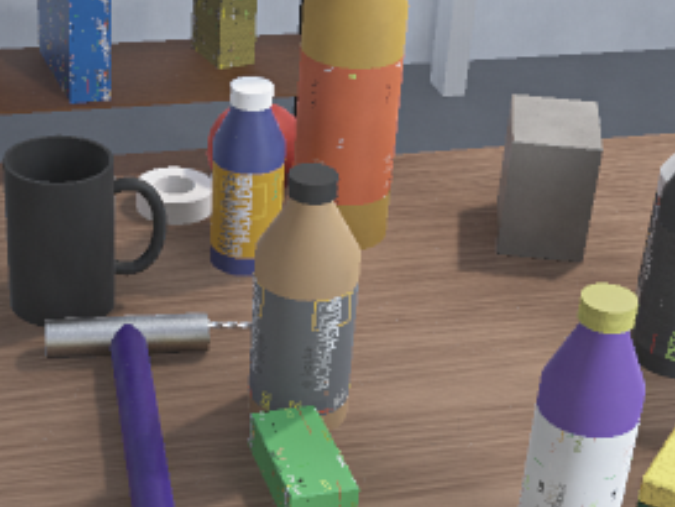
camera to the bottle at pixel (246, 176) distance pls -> Around 45.3 inches.
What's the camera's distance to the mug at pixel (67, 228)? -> Around 42.2 inches.
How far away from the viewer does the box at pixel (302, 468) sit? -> Around 37.3 inches.
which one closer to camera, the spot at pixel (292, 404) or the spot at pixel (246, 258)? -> The spot at pixel (292, 404).
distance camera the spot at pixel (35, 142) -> Around 43.8 inches.
